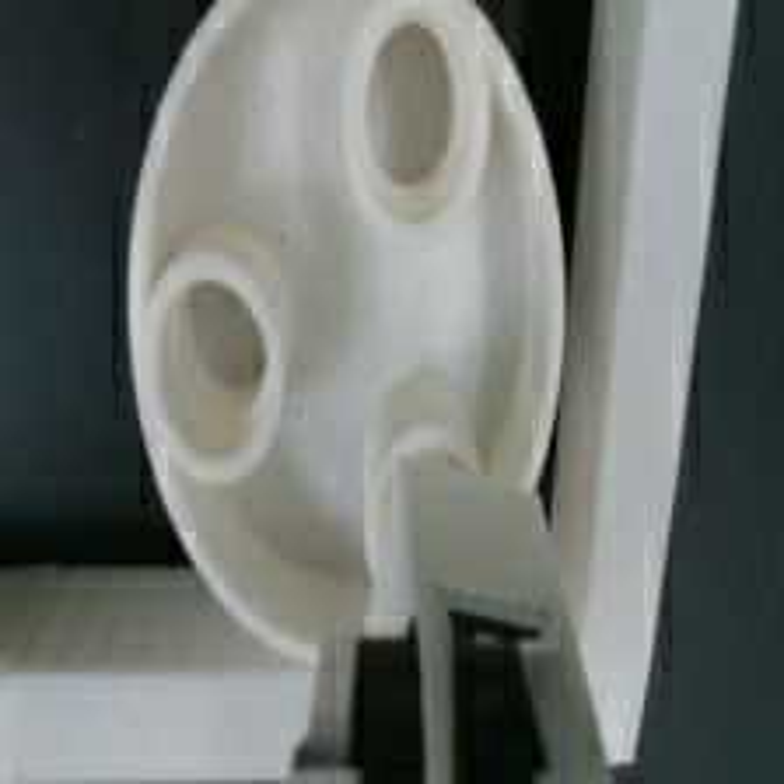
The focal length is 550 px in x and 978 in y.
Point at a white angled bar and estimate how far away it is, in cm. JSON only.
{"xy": [656, 78], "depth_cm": 12.1}
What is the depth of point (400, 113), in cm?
14.5
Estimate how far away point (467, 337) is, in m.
0.157
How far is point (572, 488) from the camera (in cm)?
15.8
